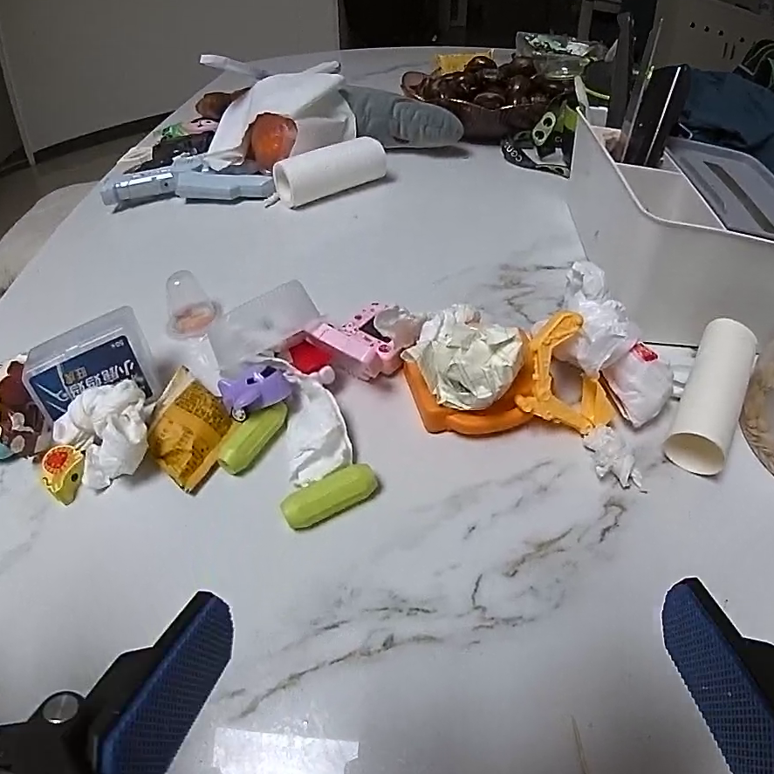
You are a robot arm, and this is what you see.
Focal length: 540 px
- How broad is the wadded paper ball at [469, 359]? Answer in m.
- 0.060 m.
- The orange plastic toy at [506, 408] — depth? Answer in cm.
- 30.1 cm.
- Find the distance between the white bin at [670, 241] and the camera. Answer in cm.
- 29.1 cm.
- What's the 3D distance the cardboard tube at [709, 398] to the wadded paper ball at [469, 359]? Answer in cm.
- 14.0 cm.
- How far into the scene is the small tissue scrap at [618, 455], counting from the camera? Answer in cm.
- 29.0 cm.
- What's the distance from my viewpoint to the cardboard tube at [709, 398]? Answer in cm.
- 28.2 cm.
